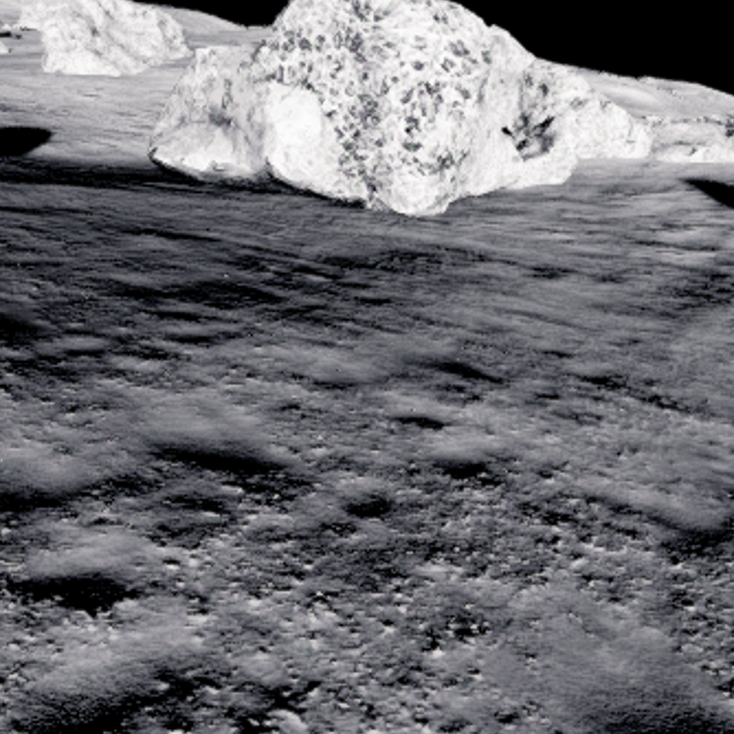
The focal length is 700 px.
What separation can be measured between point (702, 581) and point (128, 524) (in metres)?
4.61

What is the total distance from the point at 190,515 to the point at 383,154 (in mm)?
17947

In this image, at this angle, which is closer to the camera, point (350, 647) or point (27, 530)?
point (350, 647)

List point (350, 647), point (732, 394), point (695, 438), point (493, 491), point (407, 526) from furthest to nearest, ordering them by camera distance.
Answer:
point (732, 394)
point (695, 438)
point (493, 491)
point (407, 526)
point (350, 647)

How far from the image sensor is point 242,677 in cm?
444

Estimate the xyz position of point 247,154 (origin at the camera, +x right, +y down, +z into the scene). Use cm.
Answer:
(-414, -738, 2357)

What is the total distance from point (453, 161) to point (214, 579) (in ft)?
64.8

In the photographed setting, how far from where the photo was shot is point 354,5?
21.0 m

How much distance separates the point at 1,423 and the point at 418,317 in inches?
274

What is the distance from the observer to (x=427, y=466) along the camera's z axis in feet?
23.4

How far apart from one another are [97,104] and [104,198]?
3543 cm

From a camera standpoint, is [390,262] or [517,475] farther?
[390,262]

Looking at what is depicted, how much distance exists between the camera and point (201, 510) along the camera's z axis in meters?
5.87

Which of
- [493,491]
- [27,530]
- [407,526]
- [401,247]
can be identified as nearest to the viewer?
[27,530]

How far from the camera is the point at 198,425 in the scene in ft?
23.6

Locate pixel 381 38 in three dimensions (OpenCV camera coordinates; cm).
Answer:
(43, -1026, 2053)

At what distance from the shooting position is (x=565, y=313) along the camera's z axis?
13.8 m

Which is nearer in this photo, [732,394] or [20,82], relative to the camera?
[732,394]

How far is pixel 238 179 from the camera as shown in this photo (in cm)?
2536

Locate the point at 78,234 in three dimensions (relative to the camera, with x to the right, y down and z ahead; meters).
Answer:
(-5.81, -2.74, 14.14)

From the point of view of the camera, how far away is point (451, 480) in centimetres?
698

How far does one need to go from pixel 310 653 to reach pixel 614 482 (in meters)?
4.08

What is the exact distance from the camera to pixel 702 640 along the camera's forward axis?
5.42m
